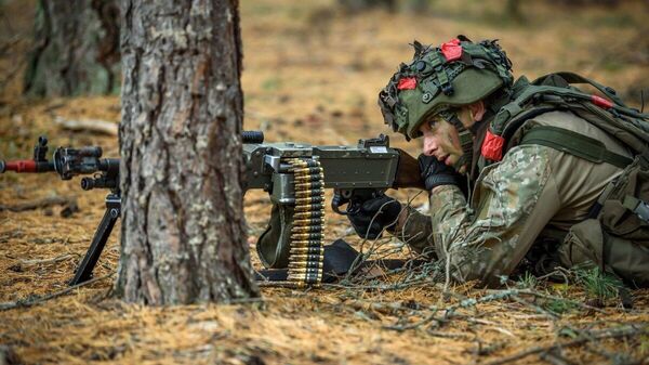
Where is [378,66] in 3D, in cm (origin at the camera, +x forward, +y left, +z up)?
(2731, -89, 193)

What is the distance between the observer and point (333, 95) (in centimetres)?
2331

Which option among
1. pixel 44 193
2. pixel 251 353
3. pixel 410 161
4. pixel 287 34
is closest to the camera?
pixel 251 353

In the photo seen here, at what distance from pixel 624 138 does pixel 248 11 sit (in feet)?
97.1

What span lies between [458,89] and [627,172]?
1.12 metres

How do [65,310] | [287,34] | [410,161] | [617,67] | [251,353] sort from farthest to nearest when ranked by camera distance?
[287,34] > [617,67] > [410,161] > [65,310] > [251,353]

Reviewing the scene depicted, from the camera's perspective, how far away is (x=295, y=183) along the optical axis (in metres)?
9.15

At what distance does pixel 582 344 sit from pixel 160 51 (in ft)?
7.59

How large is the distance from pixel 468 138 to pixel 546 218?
3.36 ft

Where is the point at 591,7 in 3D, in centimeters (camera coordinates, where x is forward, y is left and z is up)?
(4494, -731, 480)

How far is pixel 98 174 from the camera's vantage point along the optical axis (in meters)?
8.75

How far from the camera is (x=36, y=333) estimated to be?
7238 millimetres

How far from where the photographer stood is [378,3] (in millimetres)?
36437

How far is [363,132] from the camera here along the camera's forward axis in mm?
19094

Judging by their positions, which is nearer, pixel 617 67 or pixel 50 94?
pixel 50 94

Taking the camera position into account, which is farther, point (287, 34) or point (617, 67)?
point (287, 34)

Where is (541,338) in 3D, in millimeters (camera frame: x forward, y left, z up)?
(7680, -1016, -730)

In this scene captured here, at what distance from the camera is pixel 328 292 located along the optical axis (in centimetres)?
910

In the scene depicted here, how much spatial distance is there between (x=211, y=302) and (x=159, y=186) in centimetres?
59

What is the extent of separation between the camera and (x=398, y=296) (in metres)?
9.02

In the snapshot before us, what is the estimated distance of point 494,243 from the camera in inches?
352

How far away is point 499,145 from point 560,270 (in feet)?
2.75

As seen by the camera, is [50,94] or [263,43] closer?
[50,94]
